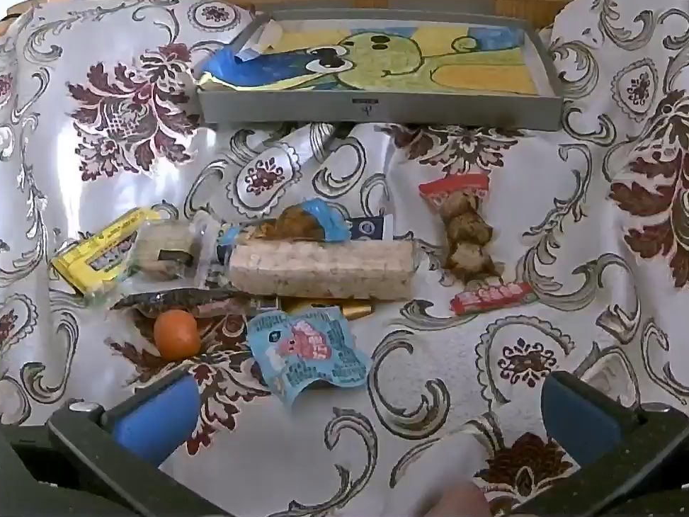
In real life, the long rice cake bar is about 13 cm long.
To fit around the long rice cake bar, the fingers should spread 4 cm.
For the long rice cake bar versus the blue packet at [299, 350], the deeper object is the long rice cake bar.
The depth of the orange snack is 33 cm.
